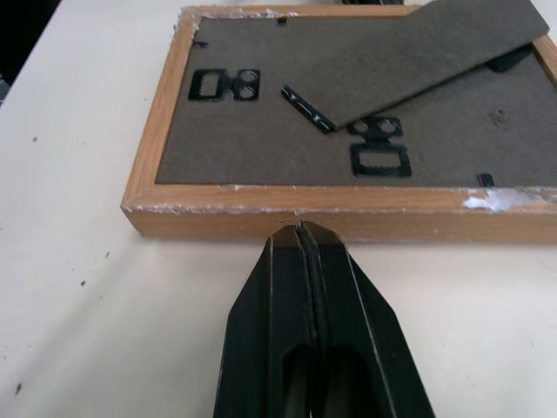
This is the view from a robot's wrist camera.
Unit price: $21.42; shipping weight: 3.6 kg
1. What depth does the camera see the surface at column 451, row 351 at, in inches? Roughly is fine. Write numbers in words.
Four inches.
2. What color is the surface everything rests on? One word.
White
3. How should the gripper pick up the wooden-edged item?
Grip its wooden edge gently.
4. Measure the straight-line distance from the fold-out stand at column 417, row 57 to the surface at column 356, row 288. Use inches. Roughly is fine. Write numbers in words.
Four inches.
5. How far back from the lens is the surface at column 116, row 312, in inches? Roughly is fine. Write numbers in words.
Four inches.
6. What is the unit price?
The unit price is $21.42.
7. Looking at this photo, is the surface at column 356, row 288 or the fold-out stand at column 417, row 57 farther from where the picture was taken?
The fold-out stand at column 417, row 57.
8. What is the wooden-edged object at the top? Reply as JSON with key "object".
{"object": "picture frame"}
